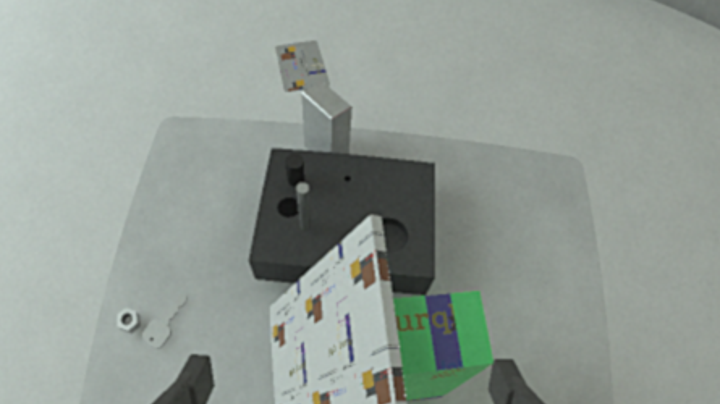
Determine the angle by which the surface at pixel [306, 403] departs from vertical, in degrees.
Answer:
27°
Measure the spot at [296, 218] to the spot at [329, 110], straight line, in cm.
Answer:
10.0 centimetres
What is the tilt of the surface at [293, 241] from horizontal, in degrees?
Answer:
0°
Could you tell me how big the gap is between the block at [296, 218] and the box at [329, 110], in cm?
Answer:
0.6 centimetres
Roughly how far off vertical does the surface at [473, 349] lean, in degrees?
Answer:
90°
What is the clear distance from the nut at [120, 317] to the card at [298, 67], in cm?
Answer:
29.4 centimetres
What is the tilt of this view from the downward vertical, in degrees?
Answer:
31°
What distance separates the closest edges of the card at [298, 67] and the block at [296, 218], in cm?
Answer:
11.4 centimetres
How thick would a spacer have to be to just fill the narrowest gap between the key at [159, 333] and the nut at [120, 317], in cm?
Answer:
0.7 centimetres
